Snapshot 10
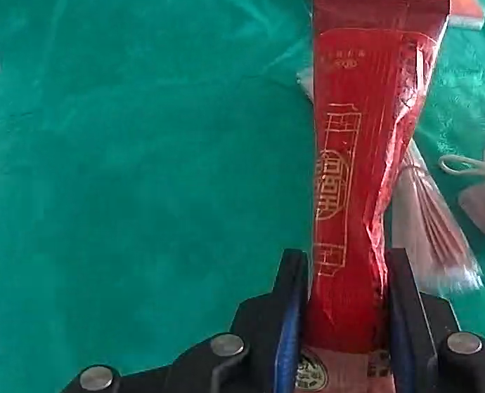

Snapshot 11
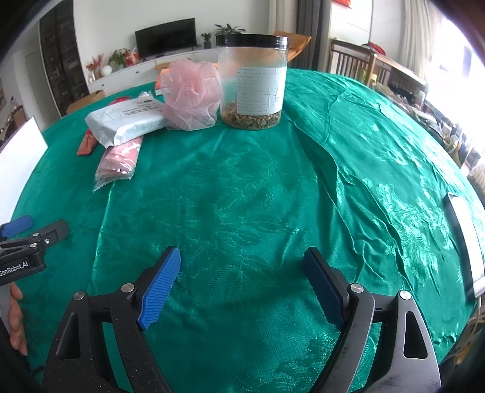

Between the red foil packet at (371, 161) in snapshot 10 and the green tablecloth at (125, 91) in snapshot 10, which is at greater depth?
the green tablecloth
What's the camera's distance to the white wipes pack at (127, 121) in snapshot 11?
about 0.176 meters
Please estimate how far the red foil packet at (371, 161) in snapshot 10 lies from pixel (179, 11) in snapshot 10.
about 0.345 meters
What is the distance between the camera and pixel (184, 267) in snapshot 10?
about 0.257 meters
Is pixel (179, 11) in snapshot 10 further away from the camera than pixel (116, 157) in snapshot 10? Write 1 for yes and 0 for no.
1
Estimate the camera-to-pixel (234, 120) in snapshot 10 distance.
about 0.323 meters
